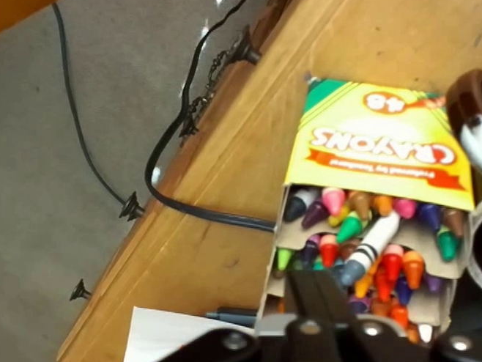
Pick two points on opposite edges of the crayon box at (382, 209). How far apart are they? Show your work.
Actual span: about 7.4 cm
Edge pixels: (283, 192), (469, 225)
Apparent span = sqrt((469 - 283)^2 + (225 - 192)^2) = 189 px
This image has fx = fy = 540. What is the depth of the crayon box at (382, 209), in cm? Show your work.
Depth = focal length * actual span / apparent span = 540 * 7.4 / 189 = 21.1 cm
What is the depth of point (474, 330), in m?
0.31
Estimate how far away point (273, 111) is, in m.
0.30
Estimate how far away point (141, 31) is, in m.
1.13
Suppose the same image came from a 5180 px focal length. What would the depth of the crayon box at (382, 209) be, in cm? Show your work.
Depth = focal length * actual span / apparent span = 5180 * 7.4 / 189 = 202.8 cm
